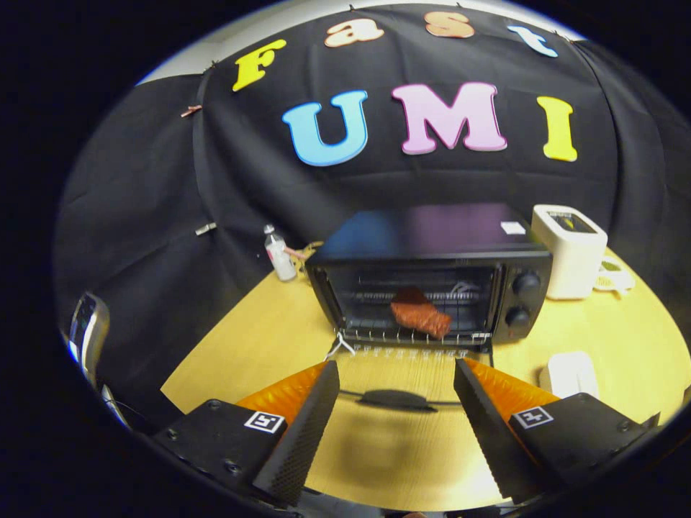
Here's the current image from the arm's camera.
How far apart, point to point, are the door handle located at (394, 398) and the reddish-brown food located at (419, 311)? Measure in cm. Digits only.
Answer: 15.3
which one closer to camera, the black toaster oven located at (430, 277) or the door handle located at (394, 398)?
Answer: door handle
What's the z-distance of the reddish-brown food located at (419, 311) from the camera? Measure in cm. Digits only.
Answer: 33.3
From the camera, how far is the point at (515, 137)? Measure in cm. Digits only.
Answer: 52.1
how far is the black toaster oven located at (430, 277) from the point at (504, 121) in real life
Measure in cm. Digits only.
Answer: 66.2
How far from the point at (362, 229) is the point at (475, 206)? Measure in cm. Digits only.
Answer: 22.0
